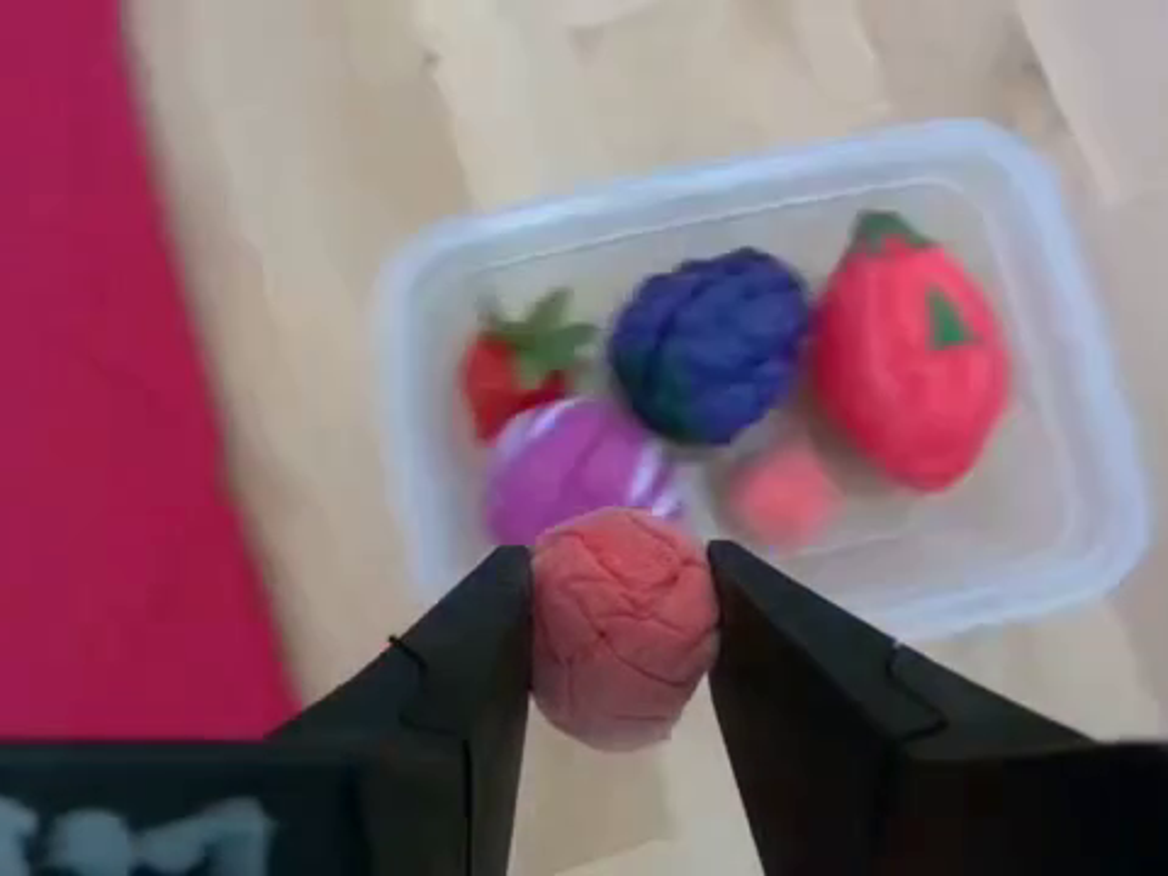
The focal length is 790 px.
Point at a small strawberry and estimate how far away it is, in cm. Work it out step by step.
Pixel: (521, 361)
Edge pixels: (461, 388), (573, 324)
Size in the image = sqrt((573 - 461)^2 + (388 - 324)^2) = 129 px
Real size: about 3.5 cm
Distance = focal length * real size / size in the image = 790 * 3.5 / 129 = 21.4 cm
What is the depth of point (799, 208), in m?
0.20
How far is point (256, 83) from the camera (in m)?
0.26
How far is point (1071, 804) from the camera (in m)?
0.04
